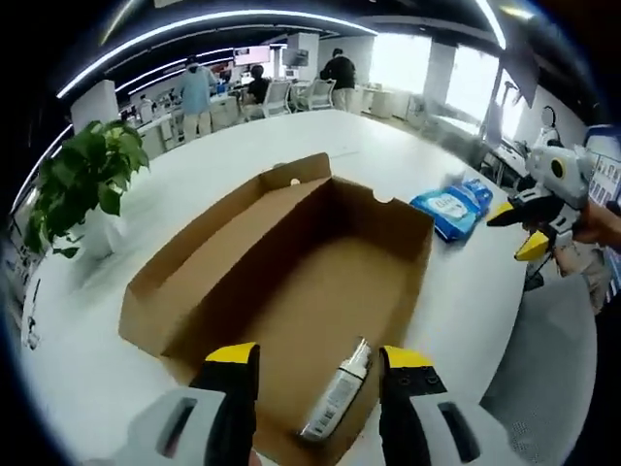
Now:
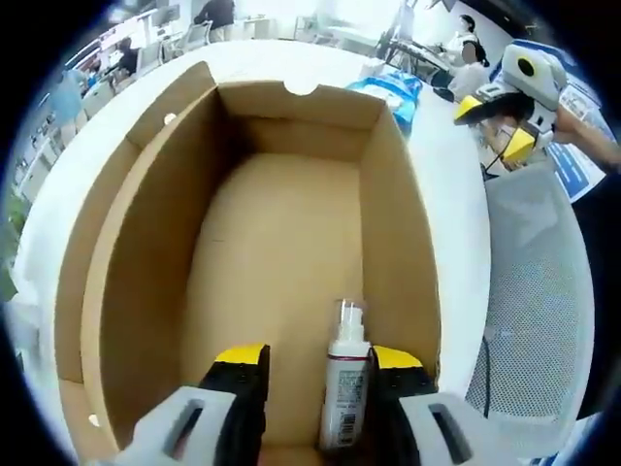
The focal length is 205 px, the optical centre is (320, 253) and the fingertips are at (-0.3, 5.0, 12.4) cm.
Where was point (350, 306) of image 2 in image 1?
[365, 344]
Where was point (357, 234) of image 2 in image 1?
[388, 315]
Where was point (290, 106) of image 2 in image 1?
[374, 207]
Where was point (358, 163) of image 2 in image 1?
[411, 262]
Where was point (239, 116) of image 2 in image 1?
[341, 201]
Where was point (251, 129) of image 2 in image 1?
[347, 213]
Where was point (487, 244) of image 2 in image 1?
[504, 343]
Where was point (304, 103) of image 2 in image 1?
[383, 208]
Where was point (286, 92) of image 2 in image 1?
[373, 198]
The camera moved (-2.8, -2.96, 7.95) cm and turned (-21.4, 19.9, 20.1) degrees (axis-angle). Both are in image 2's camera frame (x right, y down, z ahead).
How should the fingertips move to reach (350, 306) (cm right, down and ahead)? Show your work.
Same point in image 1: (365, 344)
Lens distortion: too large to triangulate
Depth by eye ≈ 13.8 cm
Right of the camera ≈ 2.1 cm
Down from the camera ≈ 3.7 cm
From the fingertips = (right, down, depth) − fingertips = (2.1, 3.7, 13.8) − (-0.3, 5.0, 12.4) = (2.4, -1.3, 1.4) cm
If I closed now, would that point be between the fingertips? maybe
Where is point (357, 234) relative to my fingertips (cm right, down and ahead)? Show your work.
Same point in image 1: (388, 315)
Lens distortion: too large to triangulate
Depth by eye ≈ 18.6 cm
Right of the camera = (x − centre x) × depth / focal length = (357 − 320) × 18.6 / 205 = 3.4 cm
Down from the camera = (y − centre y) × depth / focal length = (234 − 253) × 18.6 / 205 = -1.7 cm
From the fingertips = (right, down, depth) − fingertips = (3.4, -1.7, 18.6) − (-0.3, 5.0, 12.4) = (3.7, -6.7, 6.2) cm
If I closed now, would that point be between the fingertips? no
